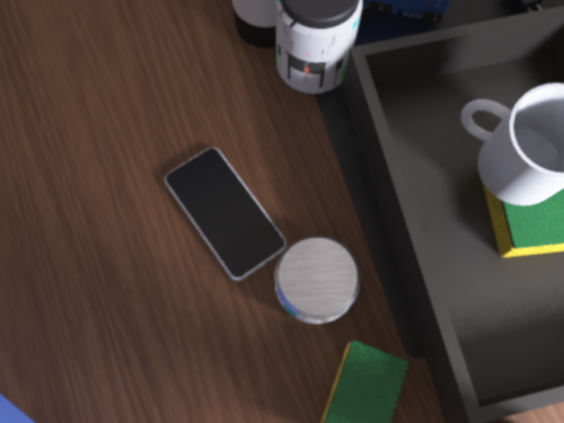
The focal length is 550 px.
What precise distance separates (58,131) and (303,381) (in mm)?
387

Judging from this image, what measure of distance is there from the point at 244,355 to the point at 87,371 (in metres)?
0.154

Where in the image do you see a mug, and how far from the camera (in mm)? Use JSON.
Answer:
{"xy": [545, 137], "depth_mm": 569}

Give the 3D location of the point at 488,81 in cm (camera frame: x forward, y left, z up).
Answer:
(65.0, -24.3, 15.2)

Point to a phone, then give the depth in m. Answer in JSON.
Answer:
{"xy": [226, 213], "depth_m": 0.589}

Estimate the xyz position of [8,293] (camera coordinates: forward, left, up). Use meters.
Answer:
(0.568, 0.280, -0.084)

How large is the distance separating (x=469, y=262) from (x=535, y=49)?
27.1cm

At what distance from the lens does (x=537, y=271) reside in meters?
0.575

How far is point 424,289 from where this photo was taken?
0.503 meters

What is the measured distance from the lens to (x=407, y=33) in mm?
675

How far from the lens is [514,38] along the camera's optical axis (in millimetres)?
616

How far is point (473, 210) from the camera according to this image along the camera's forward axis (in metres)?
0.597

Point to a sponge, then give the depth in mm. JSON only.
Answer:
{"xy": [364, 396], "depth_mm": 499}

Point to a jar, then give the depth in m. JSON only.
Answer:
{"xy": [316, 23], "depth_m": 0.529}

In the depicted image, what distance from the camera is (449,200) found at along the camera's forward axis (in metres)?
0.601

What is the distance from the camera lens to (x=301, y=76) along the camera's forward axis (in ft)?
2.005

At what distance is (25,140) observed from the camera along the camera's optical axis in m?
0.625
